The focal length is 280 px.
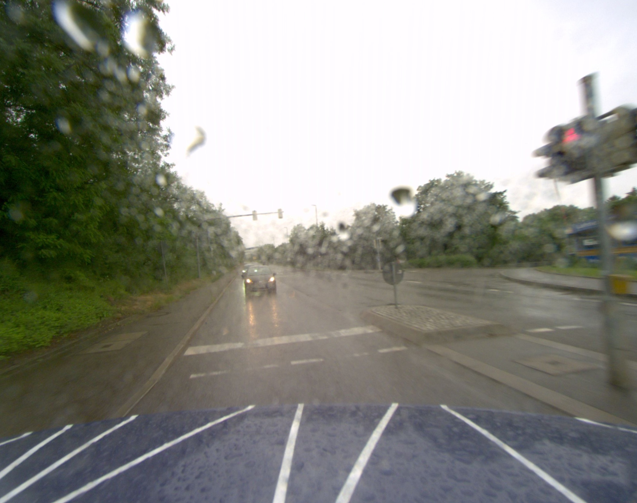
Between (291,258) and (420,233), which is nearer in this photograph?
(420,233)

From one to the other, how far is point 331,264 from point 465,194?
20.7 metres

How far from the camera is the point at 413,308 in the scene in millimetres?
8892

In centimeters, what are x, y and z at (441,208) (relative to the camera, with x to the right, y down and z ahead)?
(1641, -569, 3907)

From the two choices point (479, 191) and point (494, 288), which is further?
point (479, 191)

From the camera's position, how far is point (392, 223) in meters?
52.8

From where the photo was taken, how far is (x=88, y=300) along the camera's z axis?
26.5 feet

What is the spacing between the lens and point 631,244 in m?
15.9

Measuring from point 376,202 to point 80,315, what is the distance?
53.8 m

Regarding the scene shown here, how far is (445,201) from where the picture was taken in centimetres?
3828

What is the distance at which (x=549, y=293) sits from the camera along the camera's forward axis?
1077 centimetres

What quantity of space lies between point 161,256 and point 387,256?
37.6 m

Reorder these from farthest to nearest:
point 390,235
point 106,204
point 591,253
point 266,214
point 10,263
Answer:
point 390,235, point 266,214, point 591,253, point 106,204, point 10,263

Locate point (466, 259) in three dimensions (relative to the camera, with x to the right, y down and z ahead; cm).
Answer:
(1729, 105, 3392)

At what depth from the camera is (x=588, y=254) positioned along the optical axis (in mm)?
17701

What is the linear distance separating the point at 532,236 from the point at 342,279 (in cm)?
3437

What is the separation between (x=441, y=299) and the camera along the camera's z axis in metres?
10.6

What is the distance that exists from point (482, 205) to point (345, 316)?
132 ft

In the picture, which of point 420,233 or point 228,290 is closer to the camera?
point 228,290

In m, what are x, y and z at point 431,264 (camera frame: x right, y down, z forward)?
(14.14, 1.68, 36.12)

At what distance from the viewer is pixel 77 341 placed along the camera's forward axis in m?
6.03

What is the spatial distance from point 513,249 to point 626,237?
31.0 m

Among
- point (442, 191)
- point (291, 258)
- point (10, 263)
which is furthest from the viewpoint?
point (291, 258)
